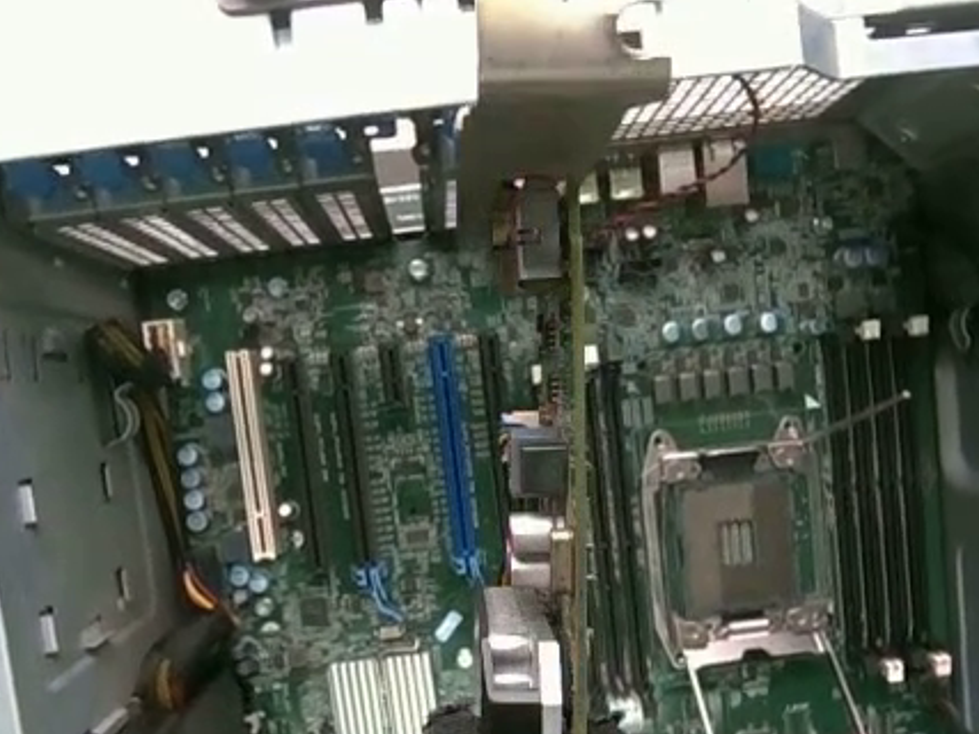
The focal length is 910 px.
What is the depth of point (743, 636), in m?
0.384
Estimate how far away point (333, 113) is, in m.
0.224
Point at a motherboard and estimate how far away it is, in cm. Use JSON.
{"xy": [361, 391], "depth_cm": 37.8}
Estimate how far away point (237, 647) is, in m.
0.382
